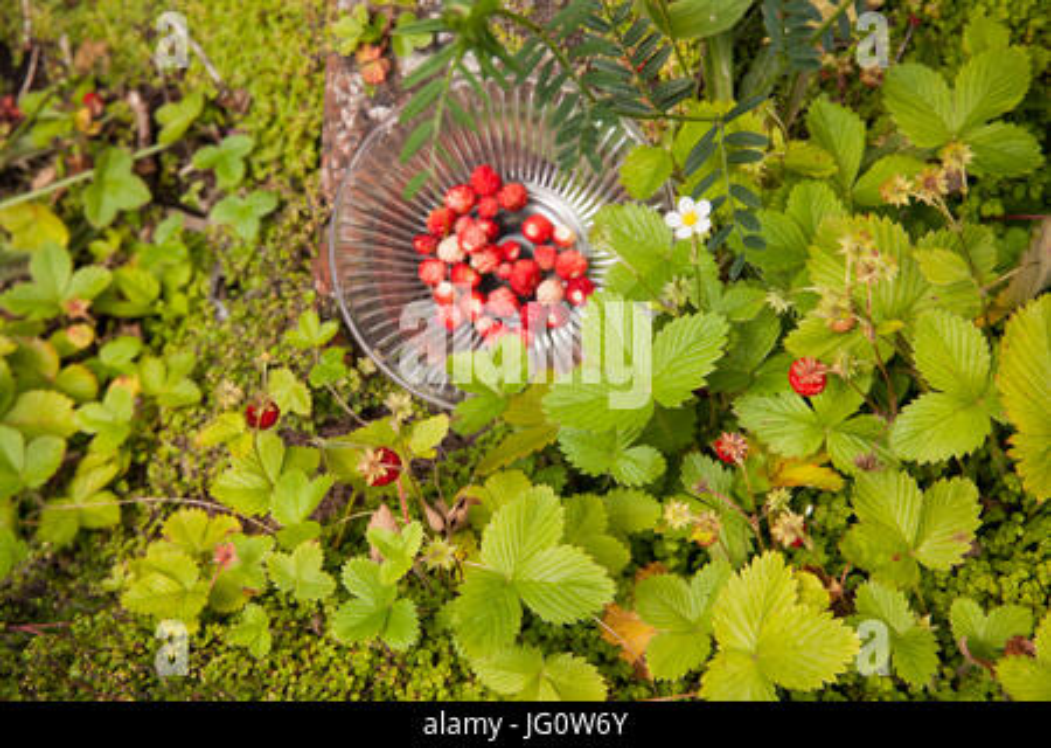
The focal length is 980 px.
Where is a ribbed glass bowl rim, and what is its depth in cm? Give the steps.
Pixel: (335, 239)
Endpoints: (344, 321), (564, 87)
Span in pixels = sqrt((564 - 344)^2 + (321 - 87)^2) = 321 px
True span ≈ 13.0 cm
Distance = focal length * true span / span in pixels = 980 * 13.0 / 321 = 39.7 cm
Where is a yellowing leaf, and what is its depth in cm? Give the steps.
Pixel: (806, 475)
Endpoints: (771, 473), (841, 480)
Span in pixels = sqrt((841 - 771)^2 + (480 - 473)^2) = 70 px
True span ≈ 2.3 cm
Distance = focal length * true span / span in pixels = 980 * 2.3 / 70 = 32.2 cm
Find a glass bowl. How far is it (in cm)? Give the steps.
Pixel: (398, 220)
Endpoints: (353, 335), (561, 99)
Span in pixels = sqrt((561 - 353)^2 + (335 - 99)^2) = 315 px
True span ≈ 13.0 cm
Distance = focal length * true span / span in pixels = 980 * 13.0 / 315 = 40.4 cm
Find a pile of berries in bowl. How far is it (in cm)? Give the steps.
Pixel: (500, 260)
Endpoints: (435, 209), (568, 316)
Span in pixels = sqrt((568 - 435)^2 + (316 - 209)^2) = 171 px
True span ≈ 7.0 cm
Distance = focal length * true span / span in pixels = 980 * 7.0 / 171 = 40.1 cm
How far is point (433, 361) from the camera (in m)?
0.40
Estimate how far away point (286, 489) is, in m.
0.33
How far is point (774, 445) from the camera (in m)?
0.32
